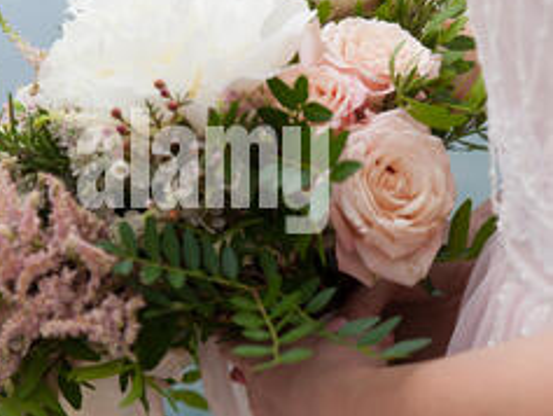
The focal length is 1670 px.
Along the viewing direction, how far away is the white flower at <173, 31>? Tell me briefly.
The depth of the white flower at <173, 31> is 77.6 cm.

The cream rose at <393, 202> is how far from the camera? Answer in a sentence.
Along the camera's viewing axis, the cream rose at <393, 202> is 78.0 cm out.

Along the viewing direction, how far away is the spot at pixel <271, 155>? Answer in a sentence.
The spot at pixel <271, 155> lies at roughly 77.3 cm from the camera.

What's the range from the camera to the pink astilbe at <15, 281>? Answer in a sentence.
The camera sees the pink astilbe at <15, 281> at a depth of 77.4 cm.

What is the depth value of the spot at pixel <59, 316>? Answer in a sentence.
Measured from the camera, the spot at pixel <59, 316> is 76.3 cm away.

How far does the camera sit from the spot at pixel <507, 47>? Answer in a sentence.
By my estimate, the spot at pixel <507, 47> is 74.3 cm from the camera.

